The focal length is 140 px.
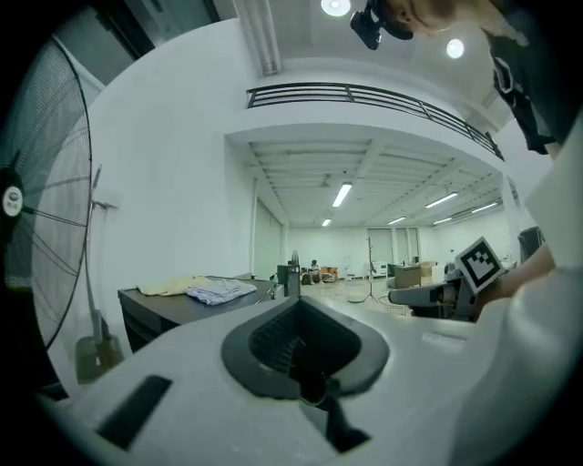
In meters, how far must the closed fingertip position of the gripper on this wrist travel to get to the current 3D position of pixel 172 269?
1.116

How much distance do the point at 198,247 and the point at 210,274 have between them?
1.080 feet

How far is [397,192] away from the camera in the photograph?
3.170 meters

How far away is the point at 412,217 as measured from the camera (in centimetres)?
466.0

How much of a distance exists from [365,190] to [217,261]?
11.660ft

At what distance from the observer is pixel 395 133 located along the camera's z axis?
121.9 cm

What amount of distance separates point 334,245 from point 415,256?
4.406m

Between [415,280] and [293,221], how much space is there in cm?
507.7

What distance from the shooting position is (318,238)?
6061mm

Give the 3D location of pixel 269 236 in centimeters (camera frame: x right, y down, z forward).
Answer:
(-73.4, 13.5, 399.5)

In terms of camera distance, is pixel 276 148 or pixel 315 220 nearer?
pixel 276 148

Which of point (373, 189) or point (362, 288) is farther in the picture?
point (362, 288)

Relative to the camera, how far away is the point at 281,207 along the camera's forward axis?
4.482 m

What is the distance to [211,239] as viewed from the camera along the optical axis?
126.3 centimetres

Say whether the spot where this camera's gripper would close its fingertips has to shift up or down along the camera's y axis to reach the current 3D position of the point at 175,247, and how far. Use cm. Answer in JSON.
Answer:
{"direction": "down", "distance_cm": 5.9}

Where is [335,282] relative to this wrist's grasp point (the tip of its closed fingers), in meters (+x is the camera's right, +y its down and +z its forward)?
(1.702, 2.059, 5.258)

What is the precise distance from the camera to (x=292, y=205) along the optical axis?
4.451 meters

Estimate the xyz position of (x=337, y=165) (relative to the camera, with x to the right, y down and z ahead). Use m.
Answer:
(0.797, -1.228, 2.336)

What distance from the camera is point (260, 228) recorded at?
3212 millimetres

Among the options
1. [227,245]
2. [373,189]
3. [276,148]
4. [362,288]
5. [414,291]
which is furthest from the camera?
[362,288]

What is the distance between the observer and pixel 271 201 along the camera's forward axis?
3.709 metres

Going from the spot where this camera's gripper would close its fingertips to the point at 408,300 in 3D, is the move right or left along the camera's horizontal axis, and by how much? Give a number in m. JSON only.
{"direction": "right", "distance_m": 0.187}

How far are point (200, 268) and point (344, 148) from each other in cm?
245.6

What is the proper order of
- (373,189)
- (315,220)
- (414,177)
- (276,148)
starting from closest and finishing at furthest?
(276,148) < (414,177) < (373,189) < (315,220)

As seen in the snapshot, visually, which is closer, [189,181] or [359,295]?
[189,181]

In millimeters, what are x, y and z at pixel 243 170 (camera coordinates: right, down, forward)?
(-783, -948, 1966)

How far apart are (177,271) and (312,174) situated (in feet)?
8.802
